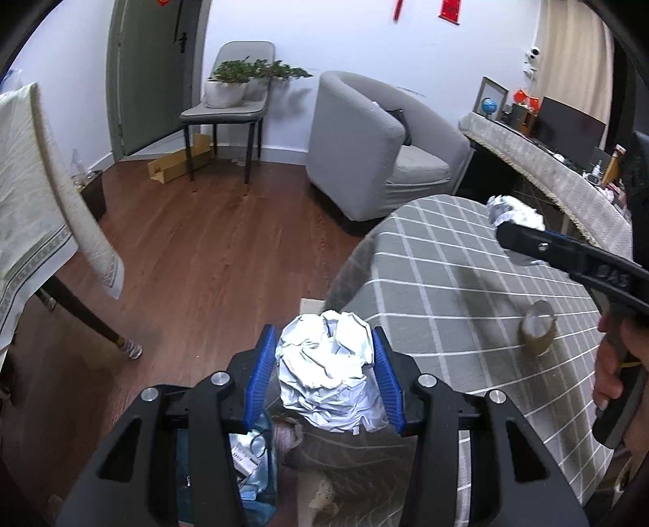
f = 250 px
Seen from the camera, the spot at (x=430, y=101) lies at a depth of 1.21 meters.
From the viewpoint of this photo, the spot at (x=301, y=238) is 1.03 meters away.
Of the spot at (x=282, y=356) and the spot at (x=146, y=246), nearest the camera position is the spot at (x=282, y=356).
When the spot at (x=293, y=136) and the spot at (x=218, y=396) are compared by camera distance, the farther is the spot at (x=293, y=136).
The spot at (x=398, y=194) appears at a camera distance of 0.96 meters.
